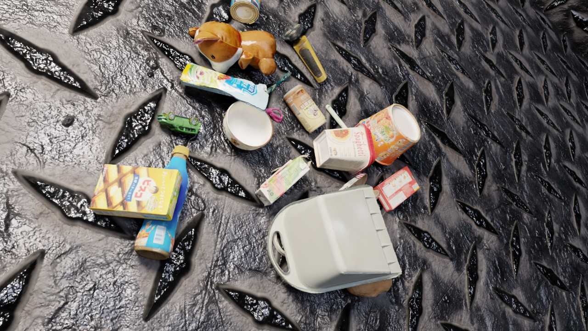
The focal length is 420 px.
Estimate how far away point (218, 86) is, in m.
0.91
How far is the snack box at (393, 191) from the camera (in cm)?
117.8
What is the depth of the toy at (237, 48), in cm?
97.9
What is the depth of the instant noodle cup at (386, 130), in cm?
116.3
